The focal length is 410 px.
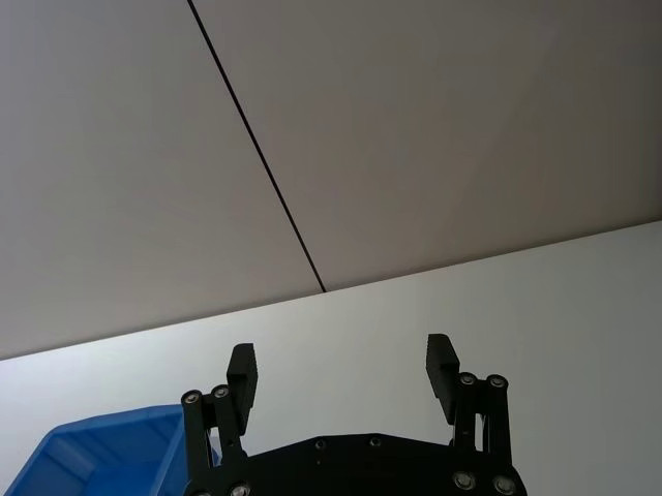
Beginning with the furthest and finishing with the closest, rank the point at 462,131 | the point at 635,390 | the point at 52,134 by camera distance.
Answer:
the point at 52,134
the point at 462,131
the point at 635,390

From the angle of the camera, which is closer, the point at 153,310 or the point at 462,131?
the point at 462,131

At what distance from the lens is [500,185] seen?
46.7cm

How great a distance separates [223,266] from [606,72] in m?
0.500

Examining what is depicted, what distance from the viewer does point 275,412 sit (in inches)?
17.15

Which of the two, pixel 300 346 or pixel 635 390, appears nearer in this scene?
pixel 635 390

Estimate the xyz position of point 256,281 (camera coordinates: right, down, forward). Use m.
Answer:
(-0.106, 0.048, 0.593)

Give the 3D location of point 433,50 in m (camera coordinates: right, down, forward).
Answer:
(0.103, -0.194, 0.396)

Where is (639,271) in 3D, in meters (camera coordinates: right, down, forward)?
(0.326, 0.024, 0.423)

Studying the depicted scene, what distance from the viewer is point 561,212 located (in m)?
0.477

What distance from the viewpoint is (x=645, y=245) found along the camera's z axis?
0.448 metres

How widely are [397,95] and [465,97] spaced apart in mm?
70

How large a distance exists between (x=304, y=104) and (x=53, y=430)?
433 millimetres

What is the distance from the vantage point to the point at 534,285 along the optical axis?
0.456m

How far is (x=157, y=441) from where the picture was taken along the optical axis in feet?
1.338

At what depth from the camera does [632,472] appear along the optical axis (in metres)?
0.287

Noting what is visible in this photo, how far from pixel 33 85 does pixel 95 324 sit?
15.43 inches

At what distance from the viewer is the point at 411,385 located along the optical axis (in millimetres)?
407

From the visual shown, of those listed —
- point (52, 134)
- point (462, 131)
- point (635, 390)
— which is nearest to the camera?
point (635, 390)

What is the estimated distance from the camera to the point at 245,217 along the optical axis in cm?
53.3

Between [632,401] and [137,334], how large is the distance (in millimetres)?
643

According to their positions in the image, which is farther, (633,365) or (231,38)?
(231,38)

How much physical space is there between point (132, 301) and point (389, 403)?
44.9 centimetres
